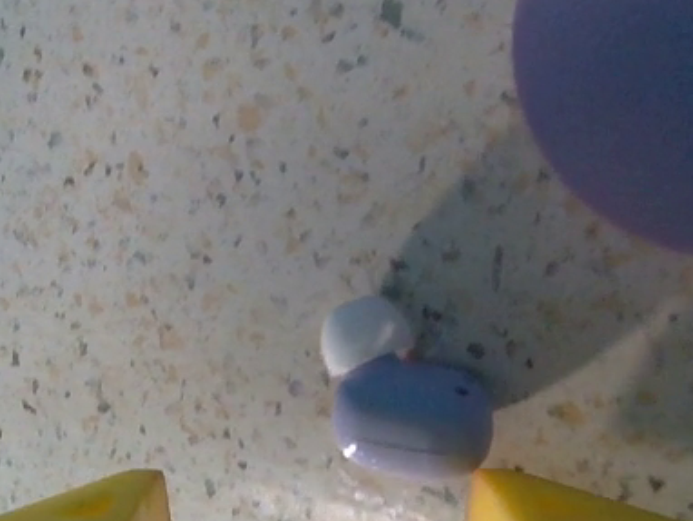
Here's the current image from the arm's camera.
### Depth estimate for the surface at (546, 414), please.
96 mm.

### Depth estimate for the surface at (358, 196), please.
103 mm.

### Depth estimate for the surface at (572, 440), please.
95 mm.

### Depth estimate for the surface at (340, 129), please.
102 mm.

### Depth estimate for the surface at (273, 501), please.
117 mm.

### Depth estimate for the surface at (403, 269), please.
101 mm.

